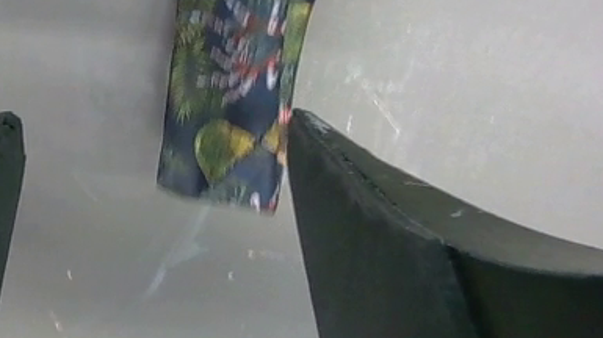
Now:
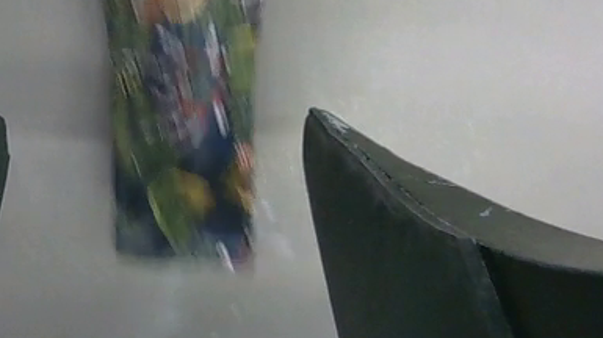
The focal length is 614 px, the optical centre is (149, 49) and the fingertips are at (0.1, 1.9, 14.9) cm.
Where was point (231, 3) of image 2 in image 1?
out of view
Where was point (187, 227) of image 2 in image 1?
[226, 174]
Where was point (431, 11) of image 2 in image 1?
[474, 8]
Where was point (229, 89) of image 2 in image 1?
[281, 55]
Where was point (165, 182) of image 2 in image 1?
[211, 132]
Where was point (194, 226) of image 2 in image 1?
[233, 174]
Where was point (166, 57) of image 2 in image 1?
[229, 18]
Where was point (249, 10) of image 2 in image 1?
out of view
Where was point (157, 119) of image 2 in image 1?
[213, 73]
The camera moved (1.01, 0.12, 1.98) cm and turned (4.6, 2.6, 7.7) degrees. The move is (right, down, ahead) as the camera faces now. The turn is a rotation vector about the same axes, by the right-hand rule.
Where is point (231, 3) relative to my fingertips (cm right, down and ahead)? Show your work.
In image 1: out of view, so can't triangulate
Estimated depth ≈ 15.3 cm
Right of the camera = (x - centre x) × depth / focal length = (231 - 149) × 15.3 / 614 = 2.0 cm
Down from the camera = (y - centre y) × depth / focal length = (3 - 49) × 15.3 / 614 = -1.1 cm
Offset = (right, down, depth) - fingertips = (2.0, -1.1, 15.3) - (0.1, 1.9, 14.9) = (1.9, -3.0, 0.4) cm
Between the fingers? no
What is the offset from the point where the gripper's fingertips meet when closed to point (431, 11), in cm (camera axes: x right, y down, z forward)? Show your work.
In image 1: (474, 8)
Lens distortion: small
Without the rotation = (474, 8) rotated by (-4.6, -2.6, -7.7) degrees = (433, 17)
Disparity in y = 17 - 11 = 6 px, too small to triangulate
Estimated depth ≈ 16.6 cm
Right of the camera = (x - centre x) × depth / focal length = (431 - 149) × 16.6 / 614 = 7.6 cm
Down from the camera = (y - centre y) × depth / focal length = (11 - 49) × 16.6 / 614 = -1.0 cm
Offset = (right, down, depth) - fingertips = (7.6, -1.0, 16.6) - (0.1, 1.9, 14.9) = (7.5, -2.9, 1.7) cm
Between the fingers? no
